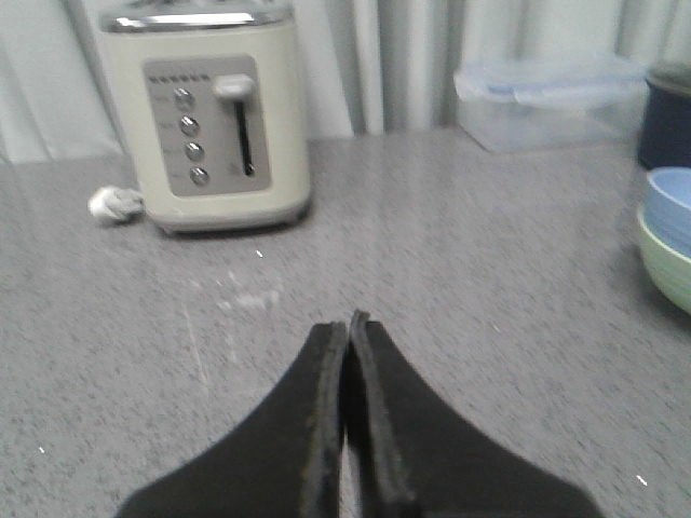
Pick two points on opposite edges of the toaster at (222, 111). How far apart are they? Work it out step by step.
True size ≈ 14.3 cm
Edges: (121, 120), (301, 104)
Size in the image = sqrt((301 - 121)^2 + (120 - 104)^2) = 181 px
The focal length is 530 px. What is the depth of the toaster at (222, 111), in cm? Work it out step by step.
Distance = focal length * true size / size in the image = 530 * 14.3 / 181 = 41.9 cm
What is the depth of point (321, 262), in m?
0.43
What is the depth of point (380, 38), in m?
0.67
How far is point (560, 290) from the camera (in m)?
0.38
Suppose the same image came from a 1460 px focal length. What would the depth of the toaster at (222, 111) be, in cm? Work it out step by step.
Distance = focal length * true size / size in the image = 1460 * 14.3 / 181 = 115.3 cm
